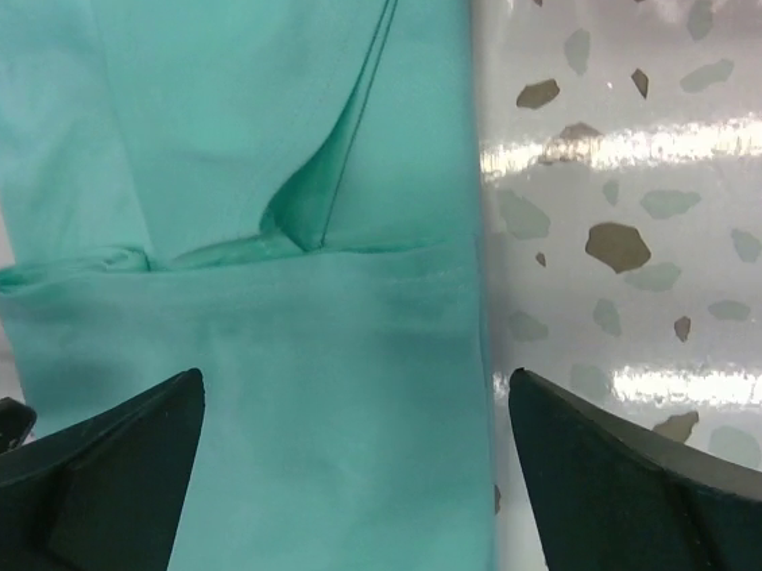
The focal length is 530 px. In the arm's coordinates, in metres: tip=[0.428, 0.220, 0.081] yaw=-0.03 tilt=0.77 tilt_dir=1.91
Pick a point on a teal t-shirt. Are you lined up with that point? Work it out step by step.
Teal t-shirt: pixel (236, 170)
Spot straight below the gripper: (410, 340)
Gap right in the image ≈ -0.073 m
Gap up in the image ≈ 0.067 m
Image right, in the arm's axes = (cos(yaw), sin(yaw)) = (cos(-0.03), sin(-0.03)) = (1.000, -0.030)
Image up, in the arm's axes = (-sin(yaw), cos(yaw)) = (0.030, 1.000)
Move = gap right × image right + gap up × image up = -0.073 × (1.000, -0.030) + 0.067 × (0.030, 1.000) = (-0.071, 0.069) m
Target = tip + move = (0.428, 0.220) + (-0.071, 0.069) = (0.357, 0.289) m
Distance to move = √((-0.071)² + 0.069²) = 0.099 m
Lined up (within 0.02 m)? 0.099 ≥ 0.02, so no
